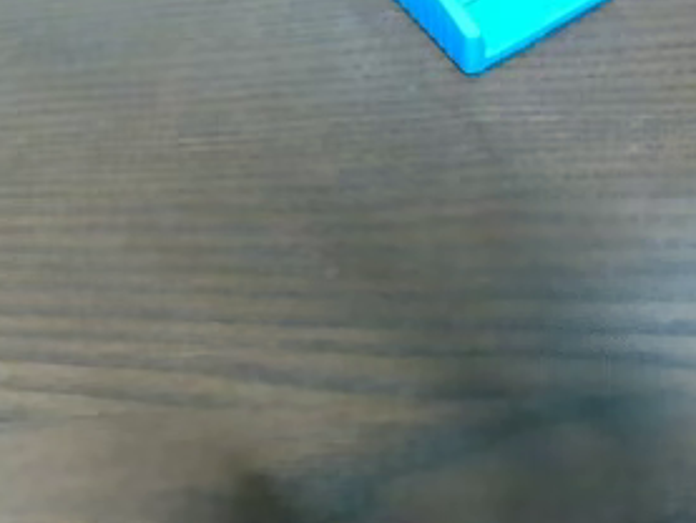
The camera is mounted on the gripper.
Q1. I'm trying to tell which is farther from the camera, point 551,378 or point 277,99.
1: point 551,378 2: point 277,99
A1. 2

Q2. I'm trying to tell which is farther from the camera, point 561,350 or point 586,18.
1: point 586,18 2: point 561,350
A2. 1

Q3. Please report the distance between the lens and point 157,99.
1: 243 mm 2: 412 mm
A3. 1

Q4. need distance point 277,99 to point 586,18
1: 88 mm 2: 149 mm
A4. 1

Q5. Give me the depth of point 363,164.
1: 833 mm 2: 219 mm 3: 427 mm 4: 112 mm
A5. 2

